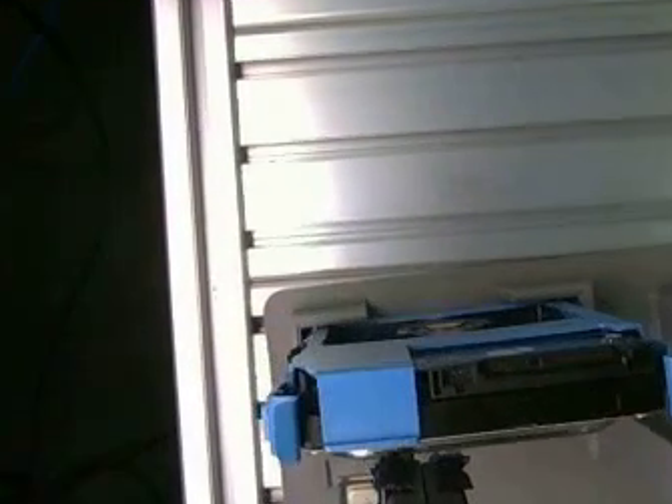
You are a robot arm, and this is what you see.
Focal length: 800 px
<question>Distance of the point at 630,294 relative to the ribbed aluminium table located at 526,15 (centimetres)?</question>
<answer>Roughly 13.8 centimetres in a straight line.</answer>
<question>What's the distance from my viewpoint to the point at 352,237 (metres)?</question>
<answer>Looks like 0.368 metres.</answer>
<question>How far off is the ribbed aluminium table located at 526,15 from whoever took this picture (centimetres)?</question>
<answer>The depth is 36.3 centimetres.</answer>
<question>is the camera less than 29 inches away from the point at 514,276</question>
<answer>Yes</answer>
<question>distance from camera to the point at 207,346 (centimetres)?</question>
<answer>It's roughly 37.4 centimetres from the lens.</answer>
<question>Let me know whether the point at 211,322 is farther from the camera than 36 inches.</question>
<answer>No</answer>
